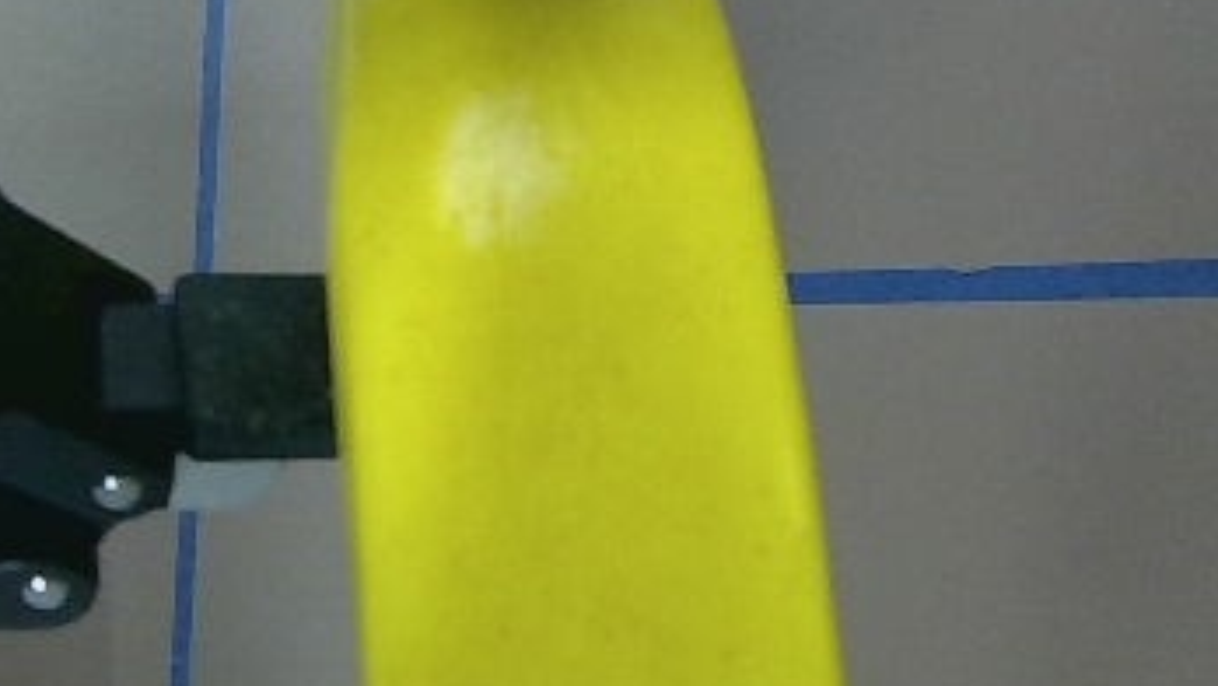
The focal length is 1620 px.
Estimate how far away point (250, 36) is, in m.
0.635
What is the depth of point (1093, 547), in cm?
43.3
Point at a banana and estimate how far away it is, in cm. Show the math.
Location: (589, 558)
Opposite edges: (345, 465), (804, 416)
Apparent span = √((804 − 345)² + (465 − 416)²) = 462 px
Real span ≈ 3.5 cm
Distance = focal length × real span ÷ apparent span = 1620 × 3.5 ÷ 462 = 12.3 cm
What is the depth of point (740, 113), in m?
0.134
